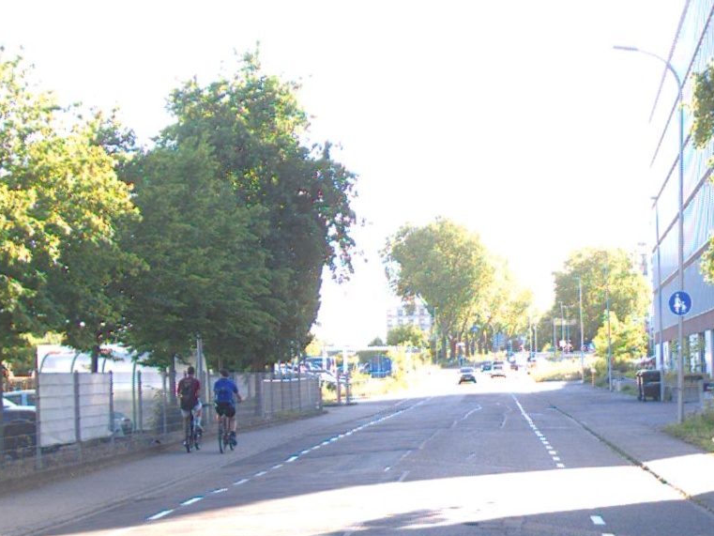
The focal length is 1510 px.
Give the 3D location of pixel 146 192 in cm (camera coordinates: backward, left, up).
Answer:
(-3377, 451, 154)

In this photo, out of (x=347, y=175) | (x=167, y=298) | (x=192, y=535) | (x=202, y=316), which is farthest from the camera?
(x=347, y=175)

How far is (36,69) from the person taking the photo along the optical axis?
26.6 meters

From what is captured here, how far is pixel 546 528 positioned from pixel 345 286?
1649 inches

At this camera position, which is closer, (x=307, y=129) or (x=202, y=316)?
(x=202, y=316)

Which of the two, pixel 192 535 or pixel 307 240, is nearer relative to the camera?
pixel 192 535

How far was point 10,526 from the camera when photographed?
64.4 feet

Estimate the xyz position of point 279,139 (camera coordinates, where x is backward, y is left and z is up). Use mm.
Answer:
(-54453, 2675, 4289)

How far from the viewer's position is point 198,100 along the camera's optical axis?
185 feet

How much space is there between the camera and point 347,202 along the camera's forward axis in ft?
181

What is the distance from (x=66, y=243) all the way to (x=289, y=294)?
22.6 meters

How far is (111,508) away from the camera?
2251 centimetres

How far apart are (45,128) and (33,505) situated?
6516 mm

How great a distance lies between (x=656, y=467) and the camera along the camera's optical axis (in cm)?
2690

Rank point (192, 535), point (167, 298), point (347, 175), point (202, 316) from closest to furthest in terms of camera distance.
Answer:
point (192, 535) → point (167, 298) → point (202, 316) → point (347, 175)

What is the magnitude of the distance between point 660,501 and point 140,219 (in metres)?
16.7

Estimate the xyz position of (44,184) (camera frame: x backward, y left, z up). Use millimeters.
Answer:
(-27676, 5464, 1378)

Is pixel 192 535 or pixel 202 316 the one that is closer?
pixel 192 535

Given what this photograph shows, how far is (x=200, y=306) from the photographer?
127 feet

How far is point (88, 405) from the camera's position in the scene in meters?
30.0

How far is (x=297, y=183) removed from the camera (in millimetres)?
54010

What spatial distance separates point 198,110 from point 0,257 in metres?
31.3

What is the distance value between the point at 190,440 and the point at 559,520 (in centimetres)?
1960
